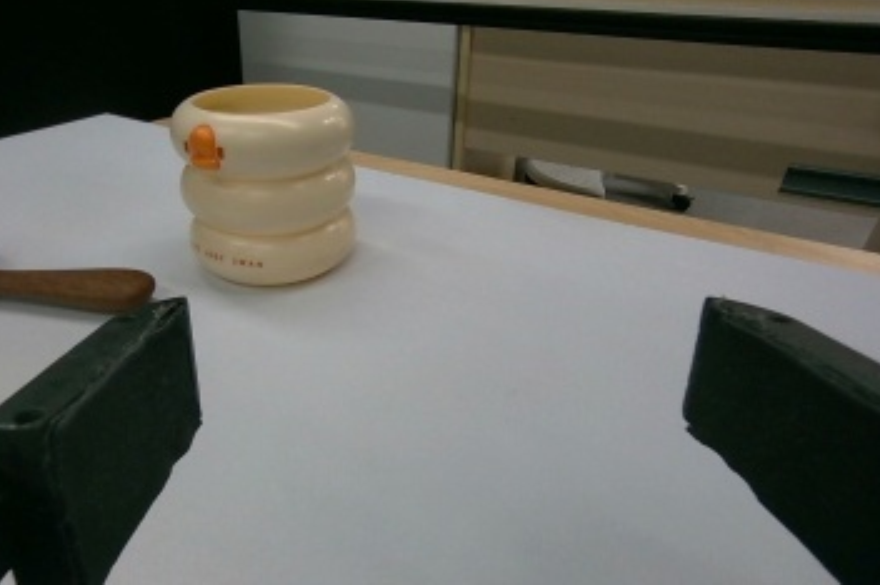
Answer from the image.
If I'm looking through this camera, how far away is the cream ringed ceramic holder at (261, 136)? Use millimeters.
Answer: 272 millimeters
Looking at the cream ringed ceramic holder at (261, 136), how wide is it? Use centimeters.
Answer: 10 centimeters
